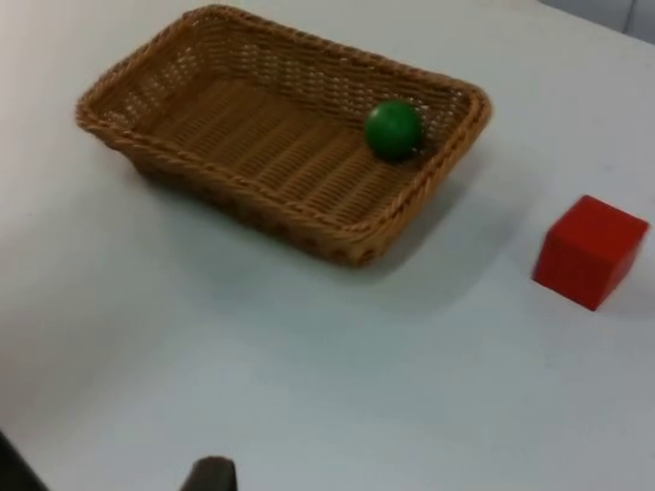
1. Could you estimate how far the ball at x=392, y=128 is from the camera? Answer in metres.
0.570 metres
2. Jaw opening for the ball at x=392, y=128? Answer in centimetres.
4.7 centimetres
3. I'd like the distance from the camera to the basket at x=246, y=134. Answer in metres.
0.637 metres
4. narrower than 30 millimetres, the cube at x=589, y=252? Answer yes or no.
No
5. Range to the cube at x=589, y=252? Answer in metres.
0.476 metres
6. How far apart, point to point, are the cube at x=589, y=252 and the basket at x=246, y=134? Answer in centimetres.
30.0 centimetres
